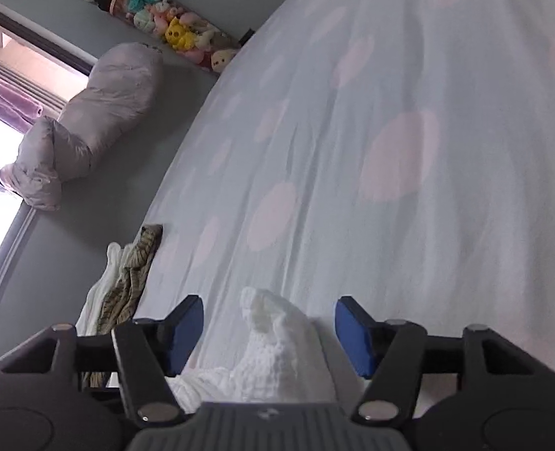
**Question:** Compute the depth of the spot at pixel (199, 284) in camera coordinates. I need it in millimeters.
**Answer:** 418 mm.

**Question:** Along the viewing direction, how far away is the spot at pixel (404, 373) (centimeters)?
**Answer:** 7.0 cm.

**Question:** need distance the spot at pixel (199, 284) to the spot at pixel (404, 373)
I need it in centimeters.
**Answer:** 36.8 cm.

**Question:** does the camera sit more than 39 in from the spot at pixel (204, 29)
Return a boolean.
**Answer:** True

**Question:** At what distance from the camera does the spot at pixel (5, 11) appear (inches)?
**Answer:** 62.1 in.

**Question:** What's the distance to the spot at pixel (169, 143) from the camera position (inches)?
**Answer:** 79.6 in.

